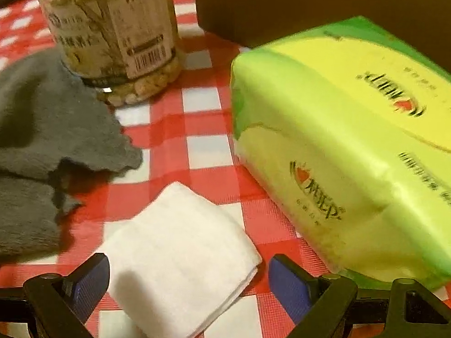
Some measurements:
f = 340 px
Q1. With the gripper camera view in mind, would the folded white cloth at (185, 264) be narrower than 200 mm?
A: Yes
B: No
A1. A: Yes

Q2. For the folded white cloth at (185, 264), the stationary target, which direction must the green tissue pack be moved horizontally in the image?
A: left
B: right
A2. A: left

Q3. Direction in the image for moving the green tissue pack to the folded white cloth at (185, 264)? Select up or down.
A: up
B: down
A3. B: down

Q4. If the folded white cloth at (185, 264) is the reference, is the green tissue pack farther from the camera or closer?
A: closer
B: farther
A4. A: closer

